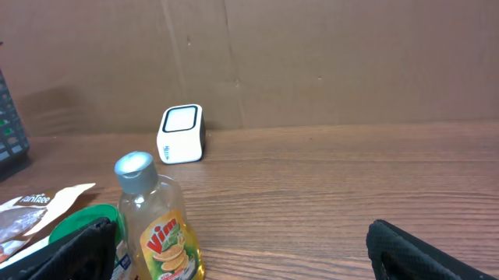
From the jaws, how far left or right is the bottle near x=158, y=234 (centimetres)?
8.0 cm left
From the jaws, how far left or right is the brown Pantree pouch near x=28, y=212 (centimetres)?
33.5 cm left
Approach-axis distance from fingertips to the bottle near x=158, y=234, please. (Unit: centimetres)
9.7 cm
Suppose you drive the end effector forward by 40 cm. Would you still come up short of the brown Pantree pouch near x=28, y=212?
Nope
